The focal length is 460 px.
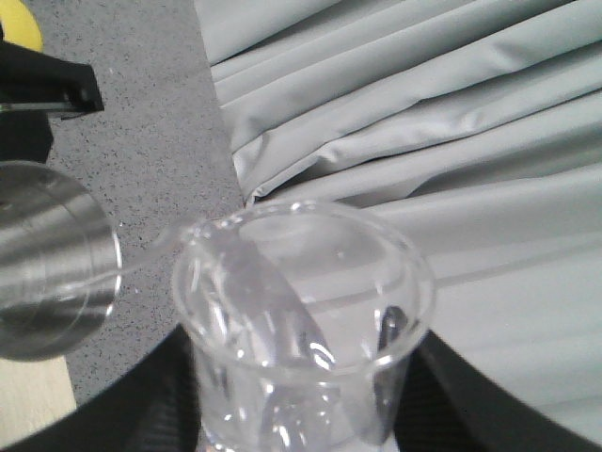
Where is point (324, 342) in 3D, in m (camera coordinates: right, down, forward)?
(0.006, 0.039, 0.141)

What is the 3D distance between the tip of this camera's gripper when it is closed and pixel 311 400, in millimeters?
16

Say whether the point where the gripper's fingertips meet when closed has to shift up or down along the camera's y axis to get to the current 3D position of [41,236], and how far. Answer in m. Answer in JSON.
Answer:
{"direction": "up", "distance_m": 0.026}

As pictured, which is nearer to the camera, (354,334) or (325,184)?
(354,334)

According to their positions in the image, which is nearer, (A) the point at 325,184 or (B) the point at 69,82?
(B) the point at 69,82

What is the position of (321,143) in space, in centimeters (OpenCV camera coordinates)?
(2.0, -8.7, 55.5)

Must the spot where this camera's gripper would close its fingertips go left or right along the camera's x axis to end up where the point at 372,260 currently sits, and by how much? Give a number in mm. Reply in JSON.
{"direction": "right", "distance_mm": 26}

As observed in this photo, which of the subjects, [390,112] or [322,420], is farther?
[390,112]

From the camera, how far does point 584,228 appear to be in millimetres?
515

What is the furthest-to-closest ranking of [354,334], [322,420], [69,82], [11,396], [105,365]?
[105,365], [11,396], [69,82], [354,334], [322,420]

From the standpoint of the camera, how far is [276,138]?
23.61 inches

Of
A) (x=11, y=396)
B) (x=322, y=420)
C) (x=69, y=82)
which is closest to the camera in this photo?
(x=322, y=420)

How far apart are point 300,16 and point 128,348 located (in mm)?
440

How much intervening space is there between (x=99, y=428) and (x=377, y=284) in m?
0.124

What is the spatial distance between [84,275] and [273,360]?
56 millimetres

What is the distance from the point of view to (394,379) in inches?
4.15

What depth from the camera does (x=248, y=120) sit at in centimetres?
60.7

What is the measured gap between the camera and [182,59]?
0.557 m

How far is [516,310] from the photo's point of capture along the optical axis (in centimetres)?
54.9

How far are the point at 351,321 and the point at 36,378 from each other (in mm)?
227

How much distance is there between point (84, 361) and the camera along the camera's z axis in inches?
13.29

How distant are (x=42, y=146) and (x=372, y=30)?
1.525 ft

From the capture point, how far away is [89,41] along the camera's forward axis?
41.8cm

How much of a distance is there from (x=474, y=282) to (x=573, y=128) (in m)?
0.207

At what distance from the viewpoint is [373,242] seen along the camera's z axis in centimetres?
18.9

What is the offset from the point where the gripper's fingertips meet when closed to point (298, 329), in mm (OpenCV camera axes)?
(-2, 3, 24)

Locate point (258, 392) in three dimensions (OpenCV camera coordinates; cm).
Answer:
(-1.0, 3.9, 10.3)
